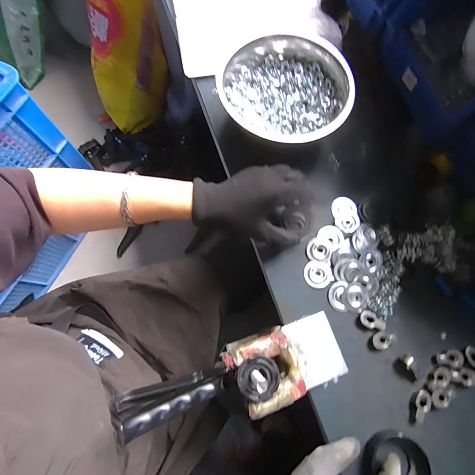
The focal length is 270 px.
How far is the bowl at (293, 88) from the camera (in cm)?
40.5
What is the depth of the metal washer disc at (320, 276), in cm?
37.2
